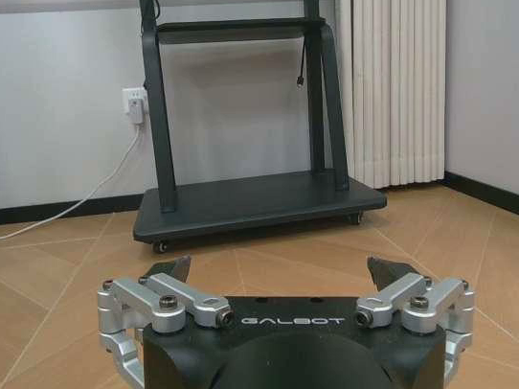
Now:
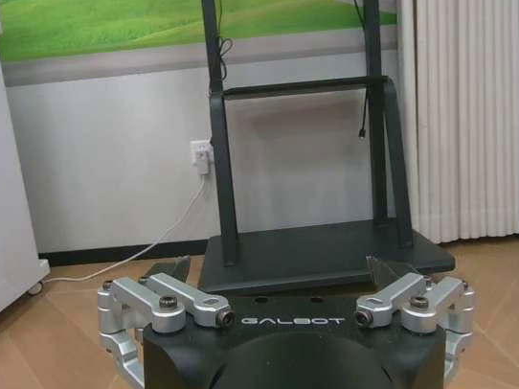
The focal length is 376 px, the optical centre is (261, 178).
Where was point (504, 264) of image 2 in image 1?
[428, 205]
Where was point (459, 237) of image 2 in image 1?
[390, 183]
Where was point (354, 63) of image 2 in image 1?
[293, 11]
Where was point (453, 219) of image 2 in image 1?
[385, 166]
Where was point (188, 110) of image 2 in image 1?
[118, 55]
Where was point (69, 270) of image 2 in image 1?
out of view
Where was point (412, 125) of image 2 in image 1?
[348, 74]
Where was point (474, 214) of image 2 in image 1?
[403, 161]
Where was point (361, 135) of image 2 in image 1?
[299, 83]
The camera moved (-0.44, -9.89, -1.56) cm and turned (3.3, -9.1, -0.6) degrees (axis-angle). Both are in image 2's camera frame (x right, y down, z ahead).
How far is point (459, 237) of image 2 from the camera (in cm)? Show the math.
Match in image 1: (390, 183)
Lens distortion: small
With the camera's turn undone = (390, 183) rotated by (-3.3, 9.1, 0.6) degrees = (462, 208)
Disparity in y = 208 - 237 = -29 px
Pixels from centre = 208 - 178 = 30 px
Depth = (focal length * move down - pixels from centre * move ahead) / disparity = (376 * (-9.89) - 30 * (-1.56)) / (-29) = (-3718.64 - (-46.8)) / (-29) = -3671.84 / (-29) = 126.6 cm
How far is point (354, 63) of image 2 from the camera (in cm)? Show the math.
Match in image 1: (293, 11)
Lens distortion: small
With the camera's turn undone = (293, 11) rotated by (-3.3, 9.1, 0.6) degrees = (355, 33)
Disparity in y = 33 - 63 = -30 px
Pixels from centre = 33 - 178 = -145 px
Depth = (focal length * move down - pixels from centre * move ahead) / disparity = (376 * (-9.89) - (-145) * (-1.56)) / (-30) = (-3718.64 - 226.2) / (-30) = -3944.84 / (-30) = 131.5 cm
